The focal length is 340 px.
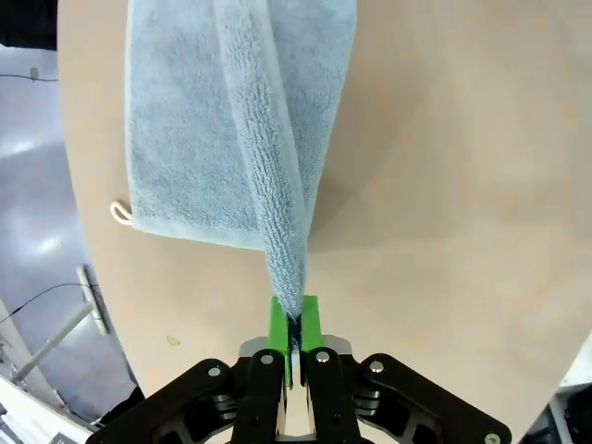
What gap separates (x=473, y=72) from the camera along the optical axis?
202 millimetres

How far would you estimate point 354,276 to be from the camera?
29.0cm

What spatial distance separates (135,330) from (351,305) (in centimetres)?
28.4

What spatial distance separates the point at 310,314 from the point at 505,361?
0.295 metres

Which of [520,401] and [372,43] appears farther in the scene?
[520,401]

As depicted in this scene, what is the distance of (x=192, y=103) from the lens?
0.255 m

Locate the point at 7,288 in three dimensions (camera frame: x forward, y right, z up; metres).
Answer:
(2.082, -2.465, -0.512)

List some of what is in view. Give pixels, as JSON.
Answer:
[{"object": "towel", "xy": [241, 129]}]

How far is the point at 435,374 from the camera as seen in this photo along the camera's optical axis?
31.9cm

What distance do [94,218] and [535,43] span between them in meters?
0.454

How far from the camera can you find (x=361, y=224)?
270mm

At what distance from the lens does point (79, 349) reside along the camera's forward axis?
2.113 m

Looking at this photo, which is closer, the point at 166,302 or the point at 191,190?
the point at 191,190

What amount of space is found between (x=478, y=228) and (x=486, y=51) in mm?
142

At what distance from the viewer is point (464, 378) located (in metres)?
0.313

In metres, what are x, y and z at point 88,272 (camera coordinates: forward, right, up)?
(1.694, -1.208, -0.256)

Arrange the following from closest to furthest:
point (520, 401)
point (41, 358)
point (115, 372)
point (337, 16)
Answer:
point (337, 16), point (520, 401), point (41, 358), point (115, 372)

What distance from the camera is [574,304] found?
0.251m
